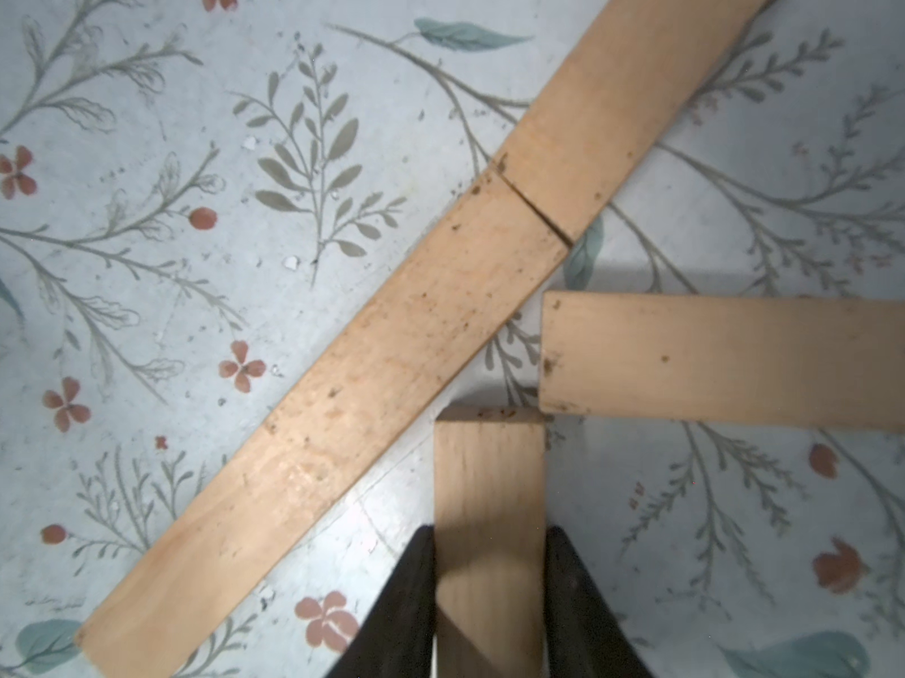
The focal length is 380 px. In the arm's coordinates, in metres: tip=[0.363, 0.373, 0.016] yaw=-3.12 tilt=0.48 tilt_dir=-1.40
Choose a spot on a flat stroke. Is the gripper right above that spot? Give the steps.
Flat stroke: pixel (731, 364)
Where the gripper would land: (495, 549)
Gap right in the picture ≈ 0.049 m
Gap up in the picture ≈ 0.045 m
Picture right, in the arm's axes = (cos(yaw), sin(yaw)) = (cos(-3.12), sin(-3.12)) = (-1.000, -0.022)
Picture up, in the arm's axes = (-sin(yaw), cos(yaw)) = (0.022, -1.000)
Move = gap right * picture right + gap up * picture up = 0.049 * (-1.000, -0.022) + 0.045 * (0.022, -1.000) = (-0.048, -0.046) m
Goal = tip + move = (0.363, 0.373) + (-0.048, -0.046) = (0.315, 0.327) m
Distance to move = sqrt((-0.048)^2 + (-0.046)^2) = 0.066 m
Lined up (within 0.02 m)? 0.066 >= 0.02, so no
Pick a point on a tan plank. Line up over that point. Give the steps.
Tan plank: pixel (487, 470)
Where the gripper would land: (495, 549)
Gap right in the picture ≈ -0.002 m
Gap up in the picture ≈ 0.022 m
Picture right, in the arm's axes = (cos(yaw), sin(yaw)) = (cos(-3.12), sin(-3.12)) = (-1.000, -0.022)
Picture up, in the arm's axes = (-sin(yaw), cos(yaw)) = (0.022, -1.000)
Move = gap right * picture right + gap up * picture up = -0.002 * (-1.000, -0.022) + 0.022 * (0.022, -1.000) = (0.002, -0.022) m
Goal = tip + move = (0.363, 0.373) + (0.002, -0.022) = (0.365, 0.351) m
Distance to move = sqrt(0.002^2 + (-0.022)^2) = 0.022 m
Lined up before the move (within 0.02 m)? 0.022 >= 0.02, so no
